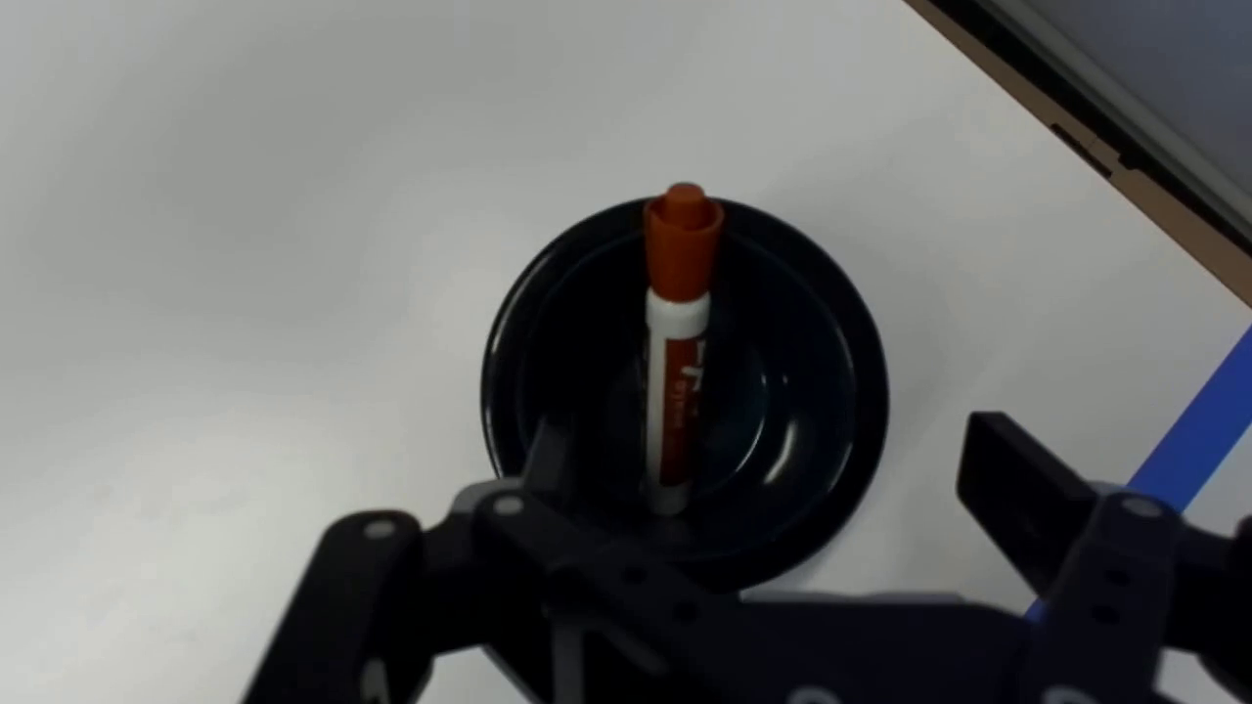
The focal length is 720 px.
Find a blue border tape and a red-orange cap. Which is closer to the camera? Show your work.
Blue border tape: at (1197, 443), depth ≈ 28.1 cm
Red-orange cap: at (685, 216), depth ≈ 16.8 cm
Depths: 16.8 < 28.1
Answer: red-orange cap
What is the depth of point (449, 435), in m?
0.269
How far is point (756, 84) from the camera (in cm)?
28.5
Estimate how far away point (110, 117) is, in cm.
27.1
